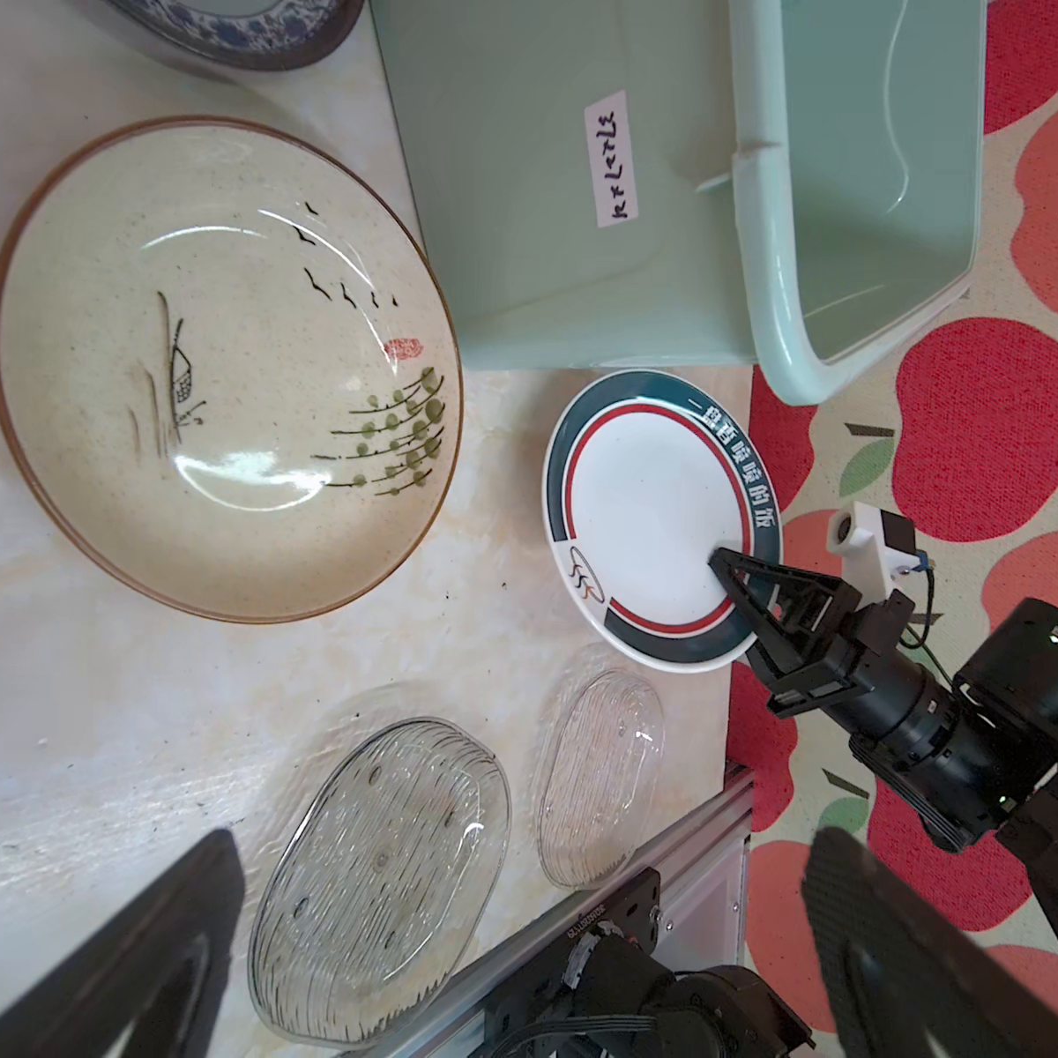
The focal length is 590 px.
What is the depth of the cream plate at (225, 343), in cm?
22.7
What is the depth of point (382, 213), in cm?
26.1
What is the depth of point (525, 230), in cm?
25.8
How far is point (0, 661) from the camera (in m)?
0.20
